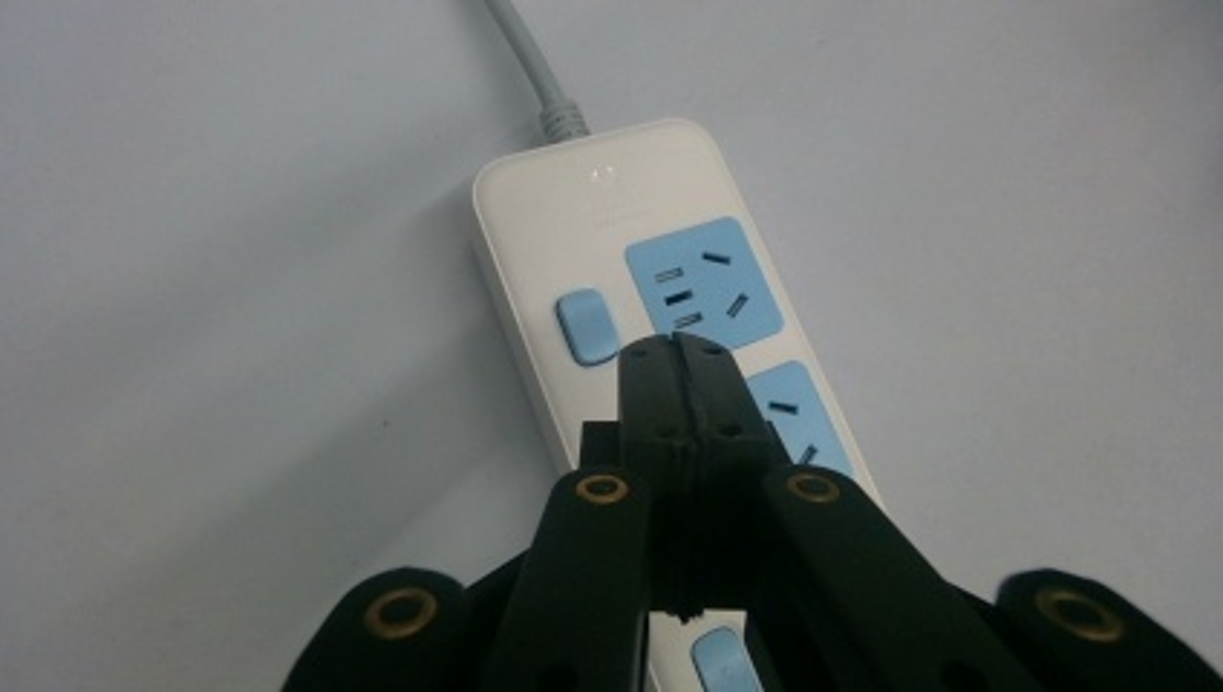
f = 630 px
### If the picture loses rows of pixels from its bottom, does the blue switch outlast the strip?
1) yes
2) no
2

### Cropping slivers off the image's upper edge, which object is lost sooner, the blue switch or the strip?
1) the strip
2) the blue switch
1

